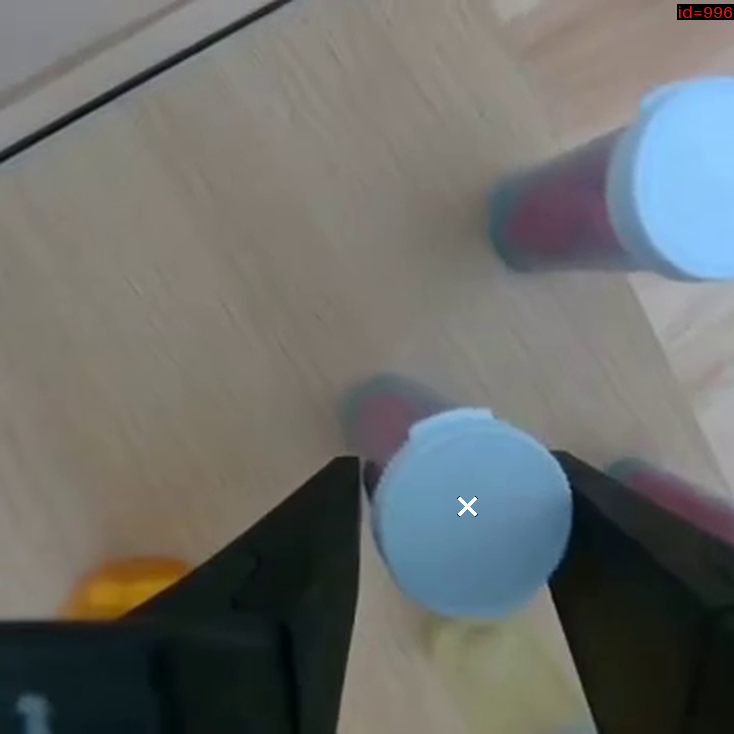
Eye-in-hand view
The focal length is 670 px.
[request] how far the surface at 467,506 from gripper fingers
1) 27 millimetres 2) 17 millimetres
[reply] 1
